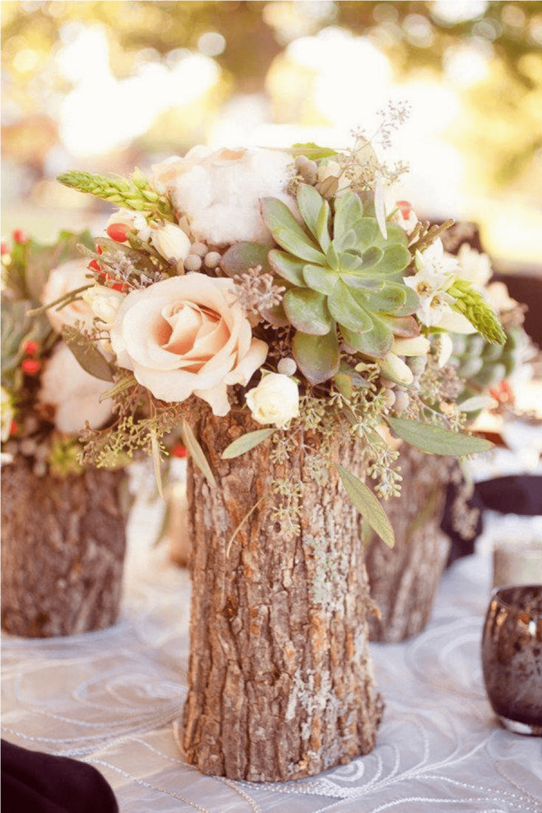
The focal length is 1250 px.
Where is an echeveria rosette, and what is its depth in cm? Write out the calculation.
Position in the image: (339, 280)
Edge pixels: (307, 185), (365, 354)
Size in pixels = √((365 - 307)² + (354 - 185)²) = 179 px
Real size ≈ 9.3 cm
Distance from the camera = focal length · real size / size in pixels = 1250 · 9.3 / 179 = 64.9 cm
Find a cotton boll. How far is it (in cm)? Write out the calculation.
Position in the image: (228, 193)
Edge pixels: (171, 197), (287, 186)
Size in pixels = √((287 - 171)² + (197 - 186)²) = 117 px
Real size ≈ 6.2 cm
Distance from the camera = focal length · real size / size in pixels = 1250 · 6.2 / 117 = 66.2 cm
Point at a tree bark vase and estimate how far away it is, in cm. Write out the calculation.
Position in the image: (274, 621)
Edge pixels: (245, 413), (287, 777)
Size in pixels = √((287 - 245)² + (777 - 413)²) = 366 px
Real size ≈ 21.3 cm
Distance from the camera = focal length · real size / size in pixels = 1250 · 21.3 / 366 = 72.7 cm
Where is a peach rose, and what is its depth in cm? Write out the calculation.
Position in the image: (187, 340)
Edge pixels: (117, 315), (260, 364)
Size in pixels = √((260 - 117)² + (364 - 315)²) = 151 px
Real size ≈ 7.8 cm
Distance from the camera = focal length · real size / size in pixels = 1250 · 7.8 / 151 = 64.6 cm
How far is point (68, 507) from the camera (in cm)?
93.5
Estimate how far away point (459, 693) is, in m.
0.846
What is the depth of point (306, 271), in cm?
63.6
